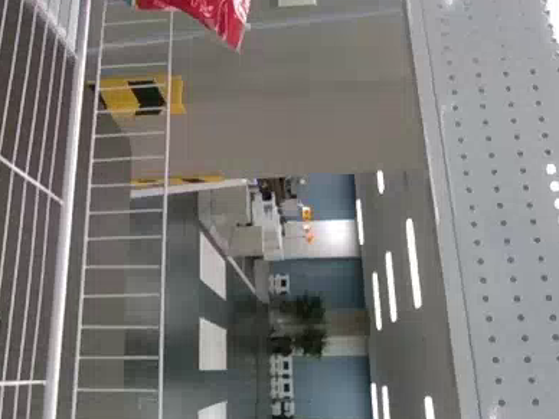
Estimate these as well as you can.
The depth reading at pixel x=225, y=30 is 55 centimeters.
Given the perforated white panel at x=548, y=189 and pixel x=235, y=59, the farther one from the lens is pixel x=235, y=59.
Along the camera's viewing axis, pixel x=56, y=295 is 51 centimeters out.
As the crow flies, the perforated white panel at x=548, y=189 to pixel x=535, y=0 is 20 centimeters.
